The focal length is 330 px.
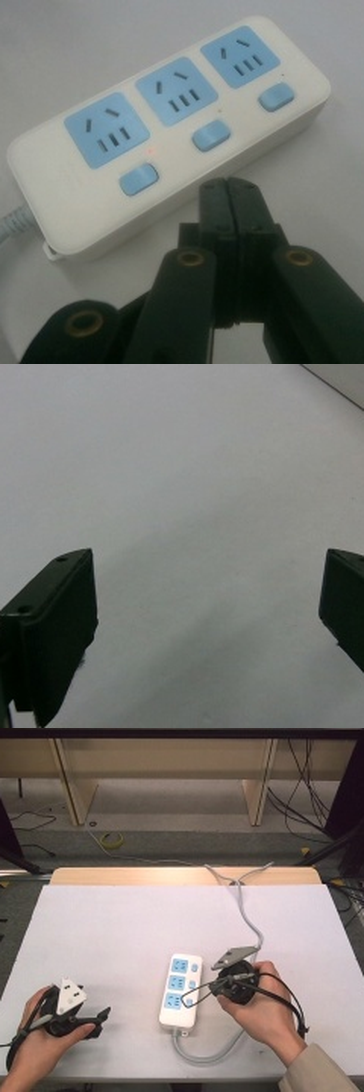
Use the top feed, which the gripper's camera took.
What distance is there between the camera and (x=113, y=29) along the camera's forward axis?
22.8 centimetres

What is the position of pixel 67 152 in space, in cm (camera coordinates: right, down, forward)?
(-5.6, -1.5, 16.5)

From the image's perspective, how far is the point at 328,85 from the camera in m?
0.175

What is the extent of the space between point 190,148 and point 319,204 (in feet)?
0.265

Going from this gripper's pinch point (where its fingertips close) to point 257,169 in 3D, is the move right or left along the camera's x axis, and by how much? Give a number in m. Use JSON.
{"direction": "right", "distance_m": 0.030}

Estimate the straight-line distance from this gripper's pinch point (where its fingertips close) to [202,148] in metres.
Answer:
0.054

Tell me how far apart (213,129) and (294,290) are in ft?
0.368

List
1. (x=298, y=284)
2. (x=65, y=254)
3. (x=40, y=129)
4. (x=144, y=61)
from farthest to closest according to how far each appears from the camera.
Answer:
(x=144, y=61) → (x=40, y=129) → (x=65, y=254) → (x=298, y=284)

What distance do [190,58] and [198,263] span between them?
5.52 inches

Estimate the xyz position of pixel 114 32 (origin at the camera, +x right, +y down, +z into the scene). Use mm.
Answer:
(-46, -102, 227)

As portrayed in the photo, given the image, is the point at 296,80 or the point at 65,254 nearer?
the point at 65,254

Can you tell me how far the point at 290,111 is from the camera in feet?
0.556

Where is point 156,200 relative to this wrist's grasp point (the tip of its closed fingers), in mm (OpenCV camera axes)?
(-25, 2, 44)

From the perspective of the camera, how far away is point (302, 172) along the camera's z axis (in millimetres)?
189

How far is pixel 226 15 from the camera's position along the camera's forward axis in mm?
230

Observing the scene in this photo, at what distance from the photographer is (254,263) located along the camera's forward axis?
0.081 metres

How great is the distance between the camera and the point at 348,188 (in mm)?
185

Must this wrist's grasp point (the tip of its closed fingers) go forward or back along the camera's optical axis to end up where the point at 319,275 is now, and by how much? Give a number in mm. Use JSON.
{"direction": "back", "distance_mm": 46}

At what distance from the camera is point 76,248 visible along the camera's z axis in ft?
0.490

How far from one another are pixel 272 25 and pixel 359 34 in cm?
7.8

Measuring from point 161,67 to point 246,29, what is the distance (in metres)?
0.055

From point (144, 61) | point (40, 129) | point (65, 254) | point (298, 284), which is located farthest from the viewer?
point (144, 61)

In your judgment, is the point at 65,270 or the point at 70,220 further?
the point at 65,270

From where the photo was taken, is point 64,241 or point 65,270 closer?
point 64,241

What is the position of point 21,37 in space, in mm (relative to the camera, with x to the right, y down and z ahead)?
(-109, -99, 228)

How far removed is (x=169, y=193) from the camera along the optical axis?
15.6cm

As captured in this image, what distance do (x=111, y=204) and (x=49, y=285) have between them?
58 mm
